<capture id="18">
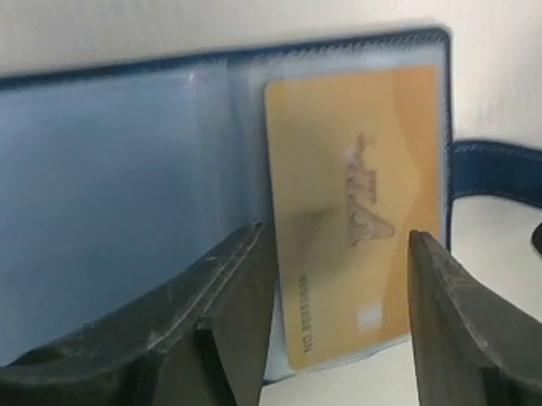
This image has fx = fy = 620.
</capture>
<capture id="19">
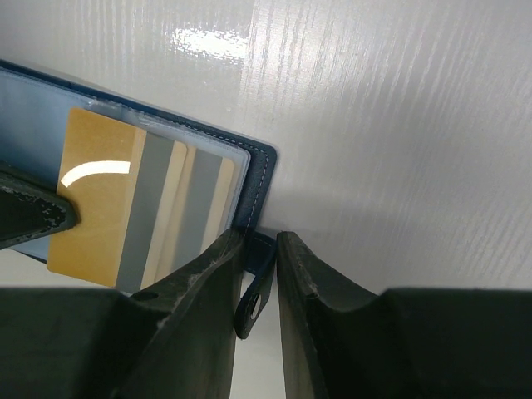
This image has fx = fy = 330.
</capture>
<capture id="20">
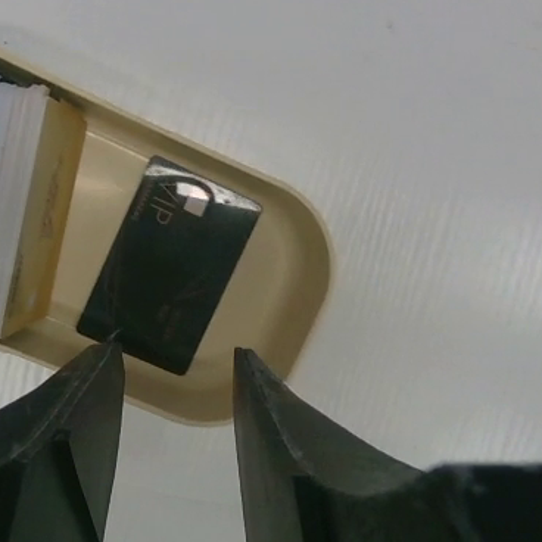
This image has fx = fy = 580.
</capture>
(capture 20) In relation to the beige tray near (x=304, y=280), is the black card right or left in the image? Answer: left
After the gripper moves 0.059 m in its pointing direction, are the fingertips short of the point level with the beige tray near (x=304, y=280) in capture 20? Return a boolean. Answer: True
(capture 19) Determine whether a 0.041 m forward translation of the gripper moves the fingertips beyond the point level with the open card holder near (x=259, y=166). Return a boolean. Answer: True
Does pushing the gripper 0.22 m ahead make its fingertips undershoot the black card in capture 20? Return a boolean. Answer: False
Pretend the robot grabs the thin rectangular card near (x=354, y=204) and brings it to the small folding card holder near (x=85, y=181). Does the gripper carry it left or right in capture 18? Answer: left
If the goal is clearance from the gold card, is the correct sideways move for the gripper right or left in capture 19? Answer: right
